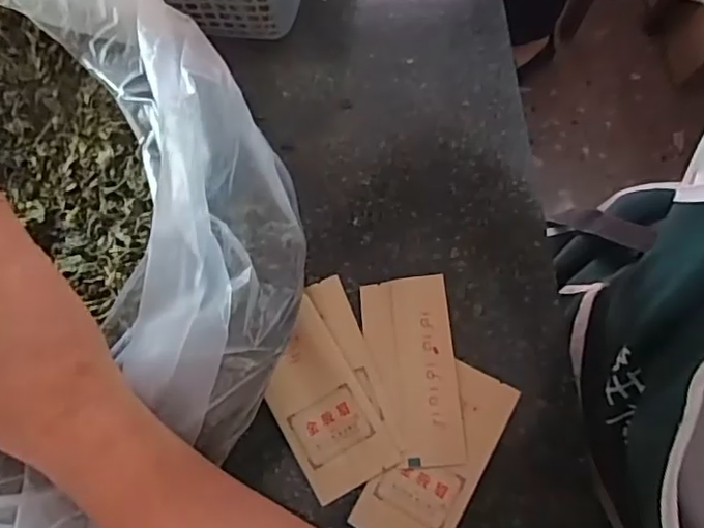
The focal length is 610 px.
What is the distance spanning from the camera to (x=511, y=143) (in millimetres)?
436

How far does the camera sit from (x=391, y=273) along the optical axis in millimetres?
397

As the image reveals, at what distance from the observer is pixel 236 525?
0.739 feet

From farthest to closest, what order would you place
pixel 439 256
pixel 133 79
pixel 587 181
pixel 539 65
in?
pixel 539 65, pixel 587 181, pixel 439 256, pixel 133 79

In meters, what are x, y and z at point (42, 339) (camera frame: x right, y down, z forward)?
(-0.108, 0.026, 0.210)

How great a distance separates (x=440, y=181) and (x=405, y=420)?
16.9cm

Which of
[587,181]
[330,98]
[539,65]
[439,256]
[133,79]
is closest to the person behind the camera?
[133,79]

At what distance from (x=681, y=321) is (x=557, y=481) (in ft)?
0.429

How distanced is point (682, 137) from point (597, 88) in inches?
8.36

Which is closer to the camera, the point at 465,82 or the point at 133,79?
the point at 133,79

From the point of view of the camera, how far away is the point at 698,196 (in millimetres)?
292

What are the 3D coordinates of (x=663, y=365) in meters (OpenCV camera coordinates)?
(0.135, 0.044, 0.268)

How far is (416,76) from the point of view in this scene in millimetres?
464

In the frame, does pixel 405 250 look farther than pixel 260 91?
No

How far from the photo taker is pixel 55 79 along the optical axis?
12.73 inches

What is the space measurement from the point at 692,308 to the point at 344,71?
11.83 inches

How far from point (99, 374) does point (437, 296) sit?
0.685 ft

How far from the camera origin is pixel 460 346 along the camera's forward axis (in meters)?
0.377

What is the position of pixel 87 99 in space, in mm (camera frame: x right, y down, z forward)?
(-143, -88, 325)

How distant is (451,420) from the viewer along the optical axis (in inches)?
13.62

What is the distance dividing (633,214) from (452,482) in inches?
10.24

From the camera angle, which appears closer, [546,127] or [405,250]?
[405,250]

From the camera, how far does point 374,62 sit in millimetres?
469
